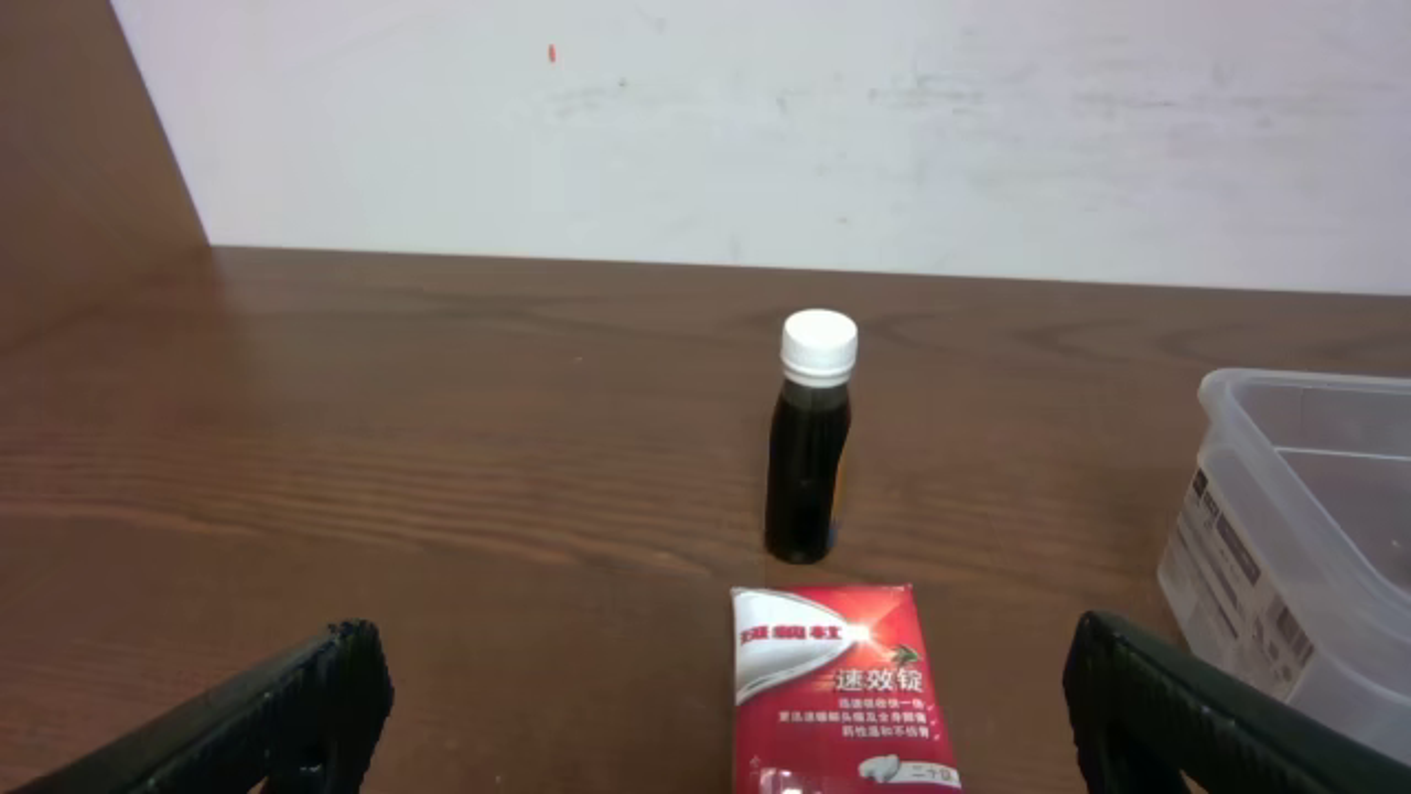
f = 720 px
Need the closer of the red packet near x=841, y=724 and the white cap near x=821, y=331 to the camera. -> red packet
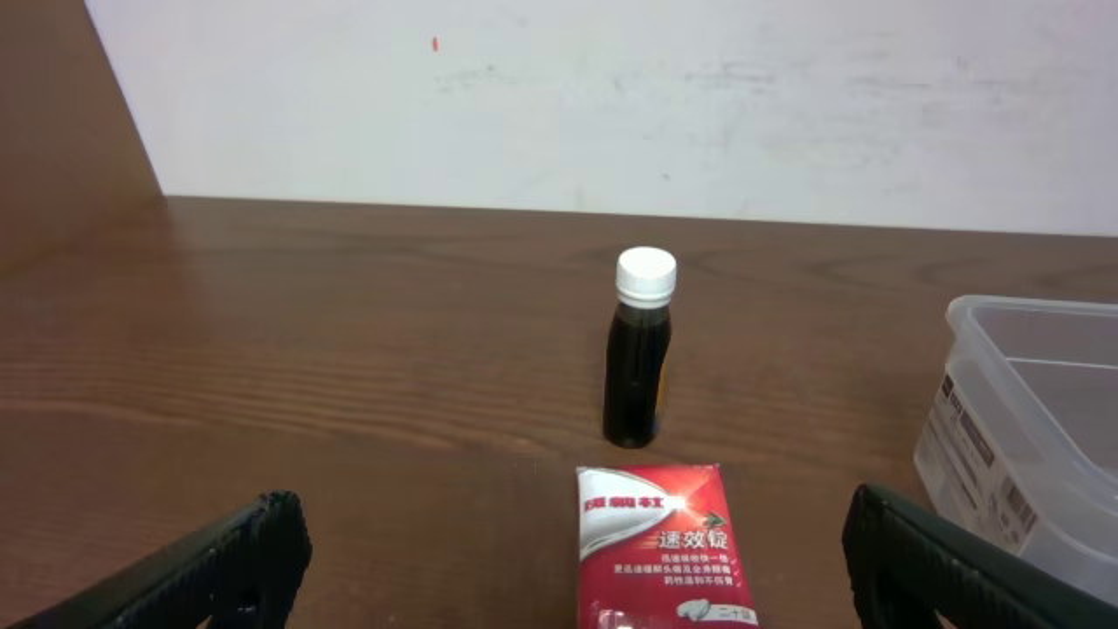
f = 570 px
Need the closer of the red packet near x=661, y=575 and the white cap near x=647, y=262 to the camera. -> red packet
